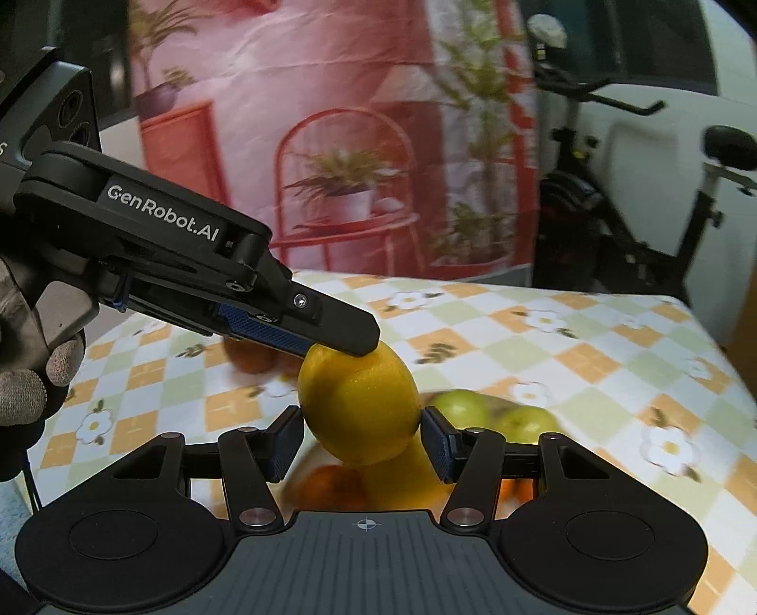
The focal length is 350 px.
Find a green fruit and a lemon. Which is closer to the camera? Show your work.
Green fruit: at (524, 424), depth ≈ 19.5 cm
Lemon: at (361, 404), depth ≈ 12.5 cm
Compare the depths: 12.5 < 19.5
Closer to the camera: lemon
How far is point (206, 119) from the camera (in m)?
0.717
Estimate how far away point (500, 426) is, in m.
0.206
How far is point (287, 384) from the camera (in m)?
0.338
